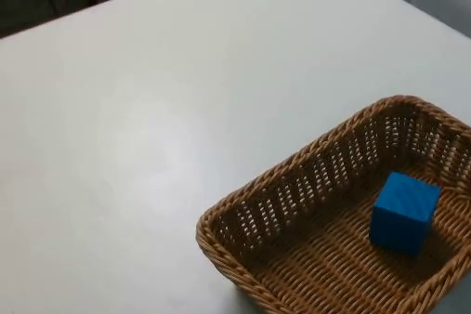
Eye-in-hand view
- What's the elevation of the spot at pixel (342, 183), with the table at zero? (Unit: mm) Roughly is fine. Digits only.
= 18
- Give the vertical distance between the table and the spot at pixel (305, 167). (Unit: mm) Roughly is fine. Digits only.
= 56
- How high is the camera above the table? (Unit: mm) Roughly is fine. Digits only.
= 437
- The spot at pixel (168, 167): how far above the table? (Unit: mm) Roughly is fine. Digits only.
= 0
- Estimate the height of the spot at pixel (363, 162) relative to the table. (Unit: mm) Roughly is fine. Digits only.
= 23
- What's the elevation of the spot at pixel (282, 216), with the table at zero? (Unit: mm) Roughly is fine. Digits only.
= 25
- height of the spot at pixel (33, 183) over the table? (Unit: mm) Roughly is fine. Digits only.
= 0
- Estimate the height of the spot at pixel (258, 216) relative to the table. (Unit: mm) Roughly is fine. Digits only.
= 39
